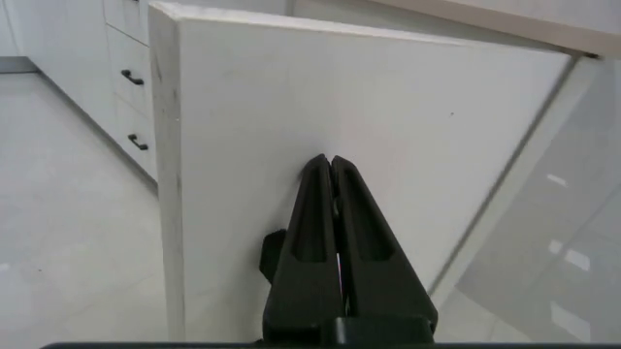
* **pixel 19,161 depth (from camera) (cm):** 120.3
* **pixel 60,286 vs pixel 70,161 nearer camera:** pixel 60,286
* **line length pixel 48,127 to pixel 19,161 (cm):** 31.7
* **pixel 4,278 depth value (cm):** 79.1
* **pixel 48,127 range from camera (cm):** 145.1
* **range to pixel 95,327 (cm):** 72.3
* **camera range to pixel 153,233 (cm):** 100.2
